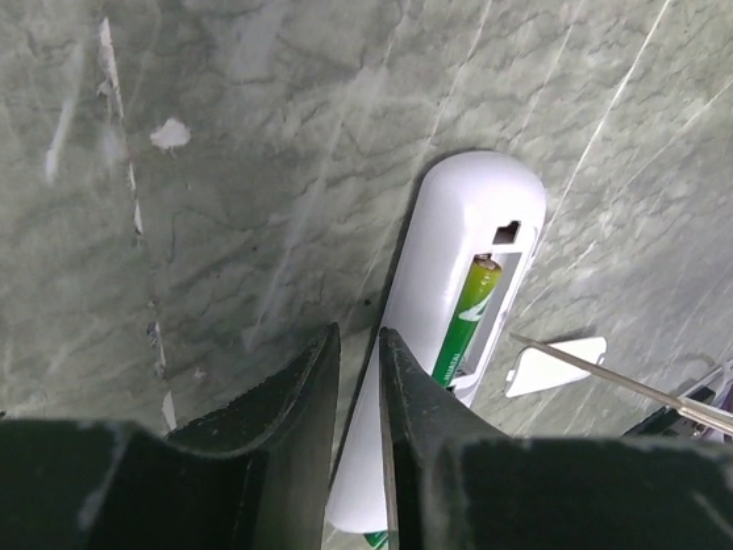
Looking through the camera, the surface at 92,540 is about 0.031 metres away.
Looking through the camera, the surface at 337,288 is about 0.145 metres away.
Looking through the camera, the surface at 728,313 is about 0.393 metres away.
Looking through the camera, the surface at 227,383 is about 0.139 metres away.
Looking through the camera, the surface at 644,161 is about 0.208 metres away.
Looking through the camera, the surface at 690,371 is about 0.409 metres away.
The real-world distance between the surface at 728,313 and the surface at 92,540 is approximately 0.471 metres.
